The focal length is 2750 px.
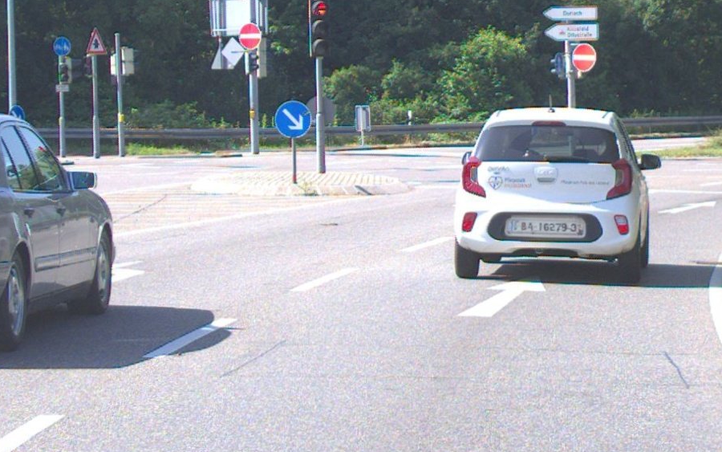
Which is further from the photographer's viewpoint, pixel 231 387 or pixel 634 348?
pixel 634 348

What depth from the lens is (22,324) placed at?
15897 mm

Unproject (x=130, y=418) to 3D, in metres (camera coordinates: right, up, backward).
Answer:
(-1.13, -0.94, -13.55)

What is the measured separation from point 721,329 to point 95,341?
15.5 feet

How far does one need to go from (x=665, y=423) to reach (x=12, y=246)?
12.9ft

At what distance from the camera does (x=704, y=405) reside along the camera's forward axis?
14487 mm

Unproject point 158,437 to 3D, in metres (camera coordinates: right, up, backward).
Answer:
(-0.94, -0.98, -12.83)

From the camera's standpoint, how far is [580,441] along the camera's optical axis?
12.7 m

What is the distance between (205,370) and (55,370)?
87 cm

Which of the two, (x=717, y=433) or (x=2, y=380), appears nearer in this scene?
(x=717, y=433)

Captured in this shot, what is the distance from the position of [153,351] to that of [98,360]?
2.63 ft

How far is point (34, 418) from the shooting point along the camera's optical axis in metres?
13.6

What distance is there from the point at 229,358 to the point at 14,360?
1639mm

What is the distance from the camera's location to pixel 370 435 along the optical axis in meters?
13.0

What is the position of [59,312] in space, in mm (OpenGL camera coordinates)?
(-1841, -525, -16840)

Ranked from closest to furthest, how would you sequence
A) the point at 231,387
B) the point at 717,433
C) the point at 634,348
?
the point at 717,433, the point at 231,387, the point at 634,348

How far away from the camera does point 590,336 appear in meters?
19.0

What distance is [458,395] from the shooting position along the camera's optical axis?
14751 mm

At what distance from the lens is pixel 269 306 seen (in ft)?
69.9

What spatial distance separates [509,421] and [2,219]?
3.61 metres

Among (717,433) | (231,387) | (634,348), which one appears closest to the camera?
(717,433)

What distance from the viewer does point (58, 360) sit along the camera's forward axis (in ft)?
54.6
